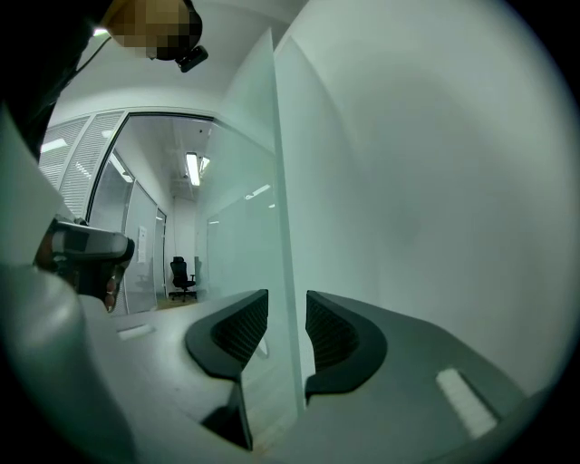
**Question:** Please give distance of the chair at pixel [182, 276] from the point at [169, 264].
**Answer:** Approx. 0.55 meters.

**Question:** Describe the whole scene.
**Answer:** A wide fisheye view shows a gripper with two dark fingers in front of a frosted, pale green glass panel and a plain pale wall. To the left, a dark-framed opening leads to a bright corridor with ceiling lights and a black office chair at the far end. A person with a blurred face leans in at the upper left.

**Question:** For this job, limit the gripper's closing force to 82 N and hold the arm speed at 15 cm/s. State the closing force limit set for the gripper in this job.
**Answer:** The gripper's closing force is limited to 82 N.

**Question:** Please tell me the depth of the point at [188, 149] as seen from the camera.
**Answer:** Approx. 2.46 meters.

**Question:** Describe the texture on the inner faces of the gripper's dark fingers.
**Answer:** The inner faces of the dark fingers are lined with fine parallel ridges.

**Question:** What's the range from the camera to the point at [169, 207]?
**Answer:** Approx. 2.99 meters.

**Question:** Say the depth of the chair at pixel [182, 276].
**Answer:** Approx. 2.68 meters.

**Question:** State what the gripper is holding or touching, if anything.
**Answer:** No object is clearly held.

